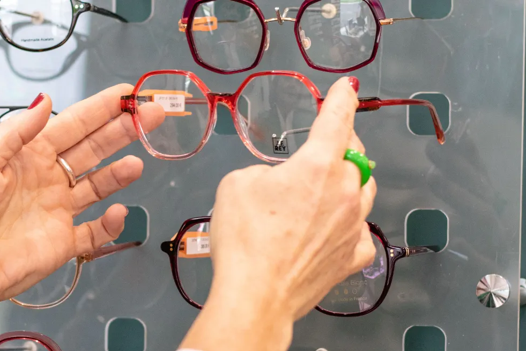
The depth of the eyeglass lens seen at (360,285) is 55.5 cm.
The longest side of the eyeglass lens seen at (360,285) is approximately 5.1 cm.
The black eyeglasses seen at (332,304) and the eyeglass lens seen at (360,285) sit about 2.2 cm from each other.
